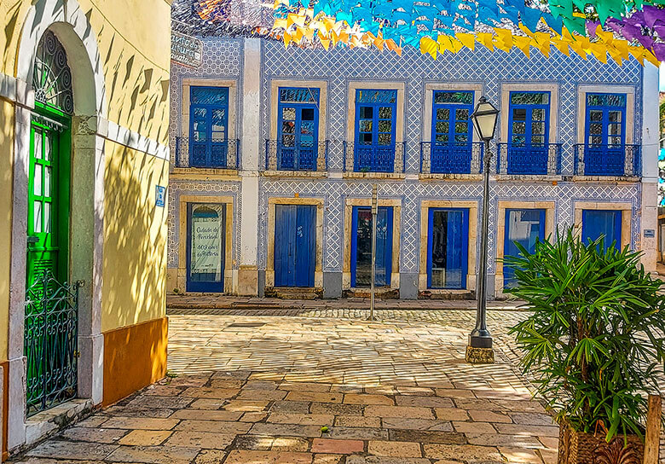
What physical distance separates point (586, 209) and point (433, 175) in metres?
4.00

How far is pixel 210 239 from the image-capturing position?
51.7ft

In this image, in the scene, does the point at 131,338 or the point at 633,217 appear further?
the point at 633,217

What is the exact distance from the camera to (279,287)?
15711 millimetres

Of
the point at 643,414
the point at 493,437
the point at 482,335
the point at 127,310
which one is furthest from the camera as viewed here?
the point at 482,335

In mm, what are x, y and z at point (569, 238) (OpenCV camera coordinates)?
(1319, 36, 3412)

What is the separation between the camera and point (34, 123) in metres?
4.21

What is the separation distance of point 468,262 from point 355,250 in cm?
292

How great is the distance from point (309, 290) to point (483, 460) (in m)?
11.8

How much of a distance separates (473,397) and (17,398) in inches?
149

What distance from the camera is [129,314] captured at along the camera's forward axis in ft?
17.7

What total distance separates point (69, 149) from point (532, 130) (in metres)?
13.4

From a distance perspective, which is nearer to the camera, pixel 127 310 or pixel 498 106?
pixel 127 310

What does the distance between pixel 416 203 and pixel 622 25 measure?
12956 millimetres

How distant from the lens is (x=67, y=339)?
4574 mm

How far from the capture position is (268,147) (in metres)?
15.8

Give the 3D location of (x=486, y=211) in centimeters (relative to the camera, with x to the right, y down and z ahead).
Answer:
(197, -26, 786)

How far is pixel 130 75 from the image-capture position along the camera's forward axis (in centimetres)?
539

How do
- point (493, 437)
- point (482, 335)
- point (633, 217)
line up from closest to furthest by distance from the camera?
point (493, 437) → point (482, 335) → point (633, 217)

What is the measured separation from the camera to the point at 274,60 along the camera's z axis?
1573 cm

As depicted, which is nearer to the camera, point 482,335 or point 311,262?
point 482,335

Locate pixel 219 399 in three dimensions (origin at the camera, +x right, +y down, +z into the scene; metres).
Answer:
(-0.98, 1.46, 5.35)

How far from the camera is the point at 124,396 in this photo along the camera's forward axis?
17.1ft
